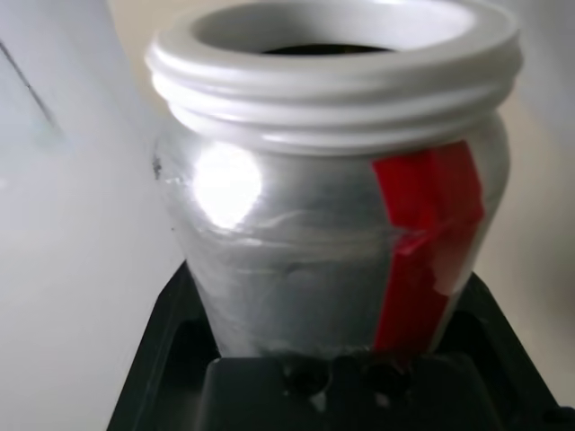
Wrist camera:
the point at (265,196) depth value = 6.0 centimeters.
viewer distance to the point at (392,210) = 6.0 centimeters.
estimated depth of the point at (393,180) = 6.1 centimeters.
